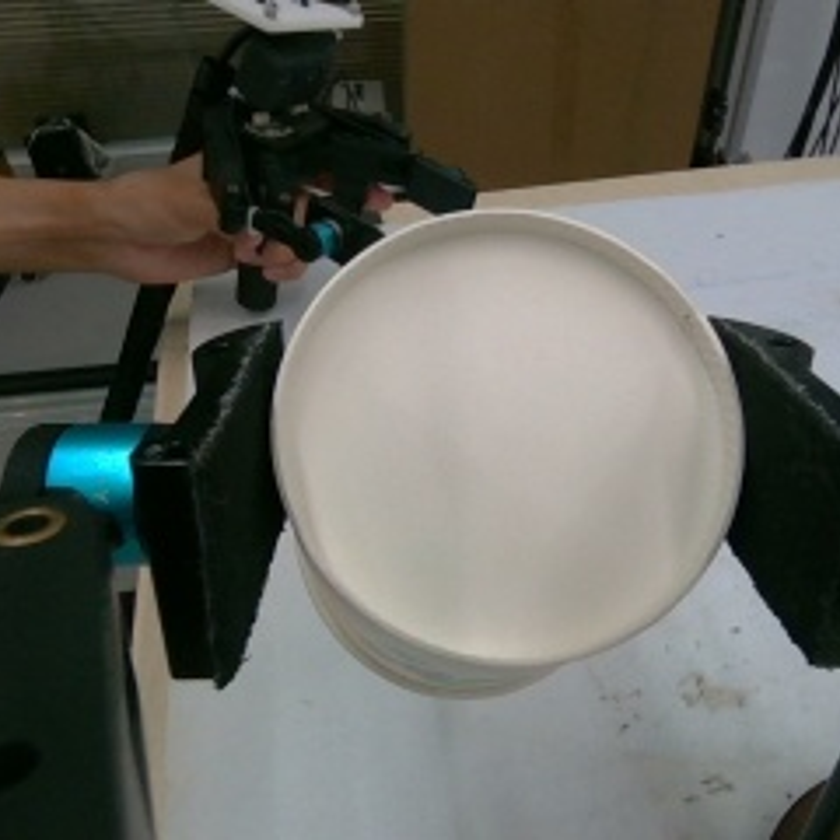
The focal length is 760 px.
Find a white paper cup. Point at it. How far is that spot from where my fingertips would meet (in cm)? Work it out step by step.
Where the fingertips would meet: pixel (493, 463), depth ≈ 11.2 cm
White paper cup: pixel (505, 442), depth ≈ 9.3 cm
Forward = object depth - fingertip depth = 9.3 - 11.2 = -1.9 cm
Right of the fingertips ≈ 0.0 cm
Down from the fingertips ≈ -0.4 cm
Total distance = √(forward² + right² + down²) = √((-1.9)² + 0.0² + (-0.4)²) = 1.9 cm
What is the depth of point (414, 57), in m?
1.699
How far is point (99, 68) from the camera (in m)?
2.502
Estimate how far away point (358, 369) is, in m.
0.094
